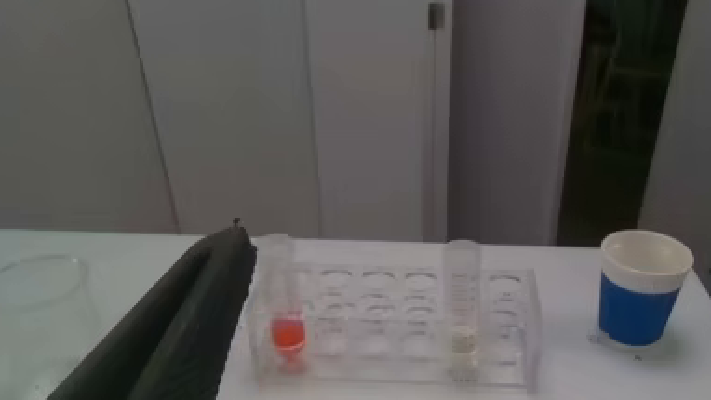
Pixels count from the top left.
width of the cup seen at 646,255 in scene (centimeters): 6
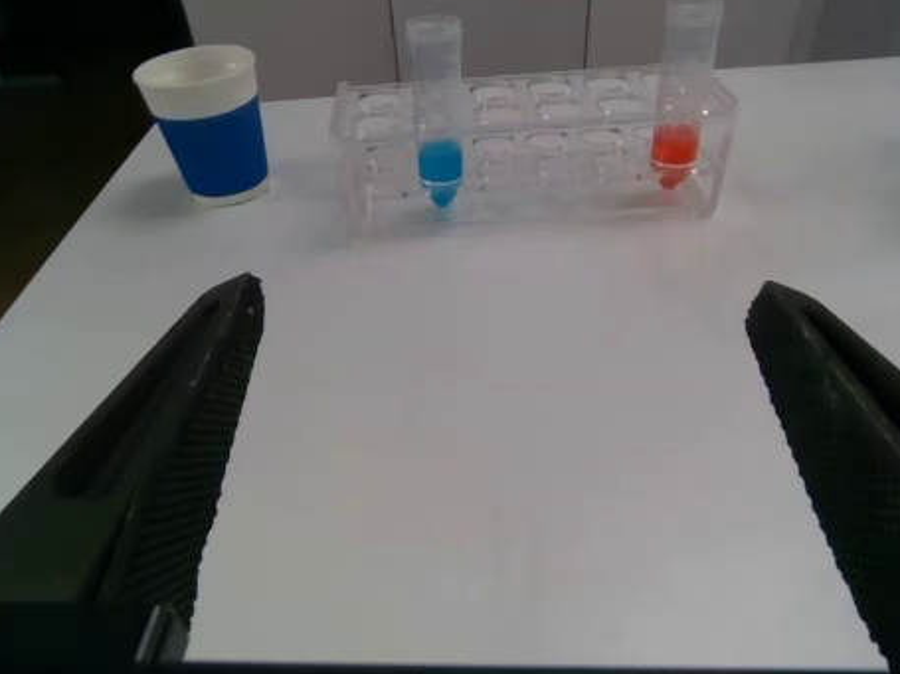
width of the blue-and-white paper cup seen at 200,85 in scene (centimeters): 6
